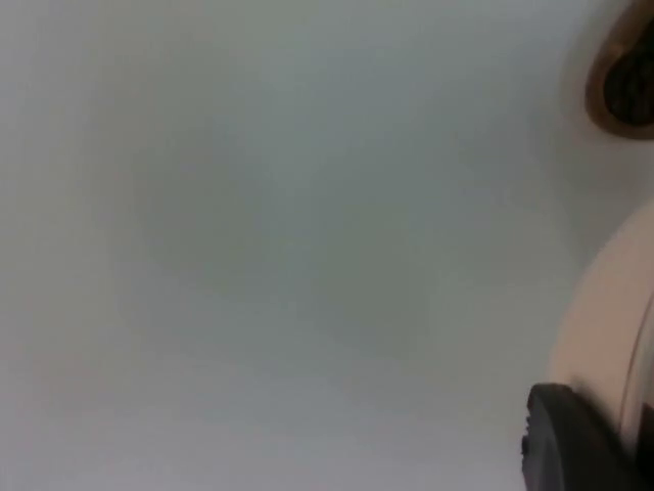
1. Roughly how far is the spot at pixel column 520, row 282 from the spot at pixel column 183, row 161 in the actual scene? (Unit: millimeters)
About 151 mm, straight-line.
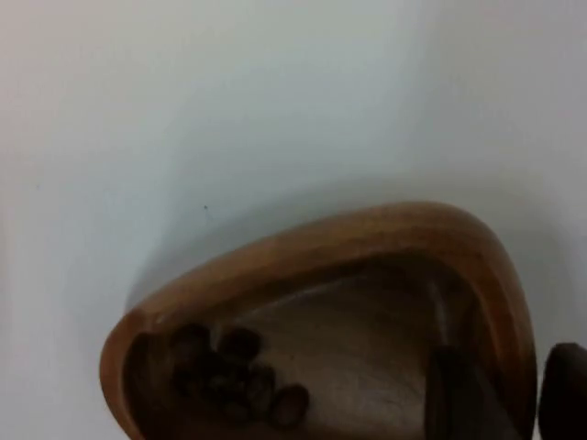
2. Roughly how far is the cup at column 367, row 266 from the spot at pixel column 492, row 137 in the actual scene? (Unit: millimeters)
About 41 mm, straight-line.
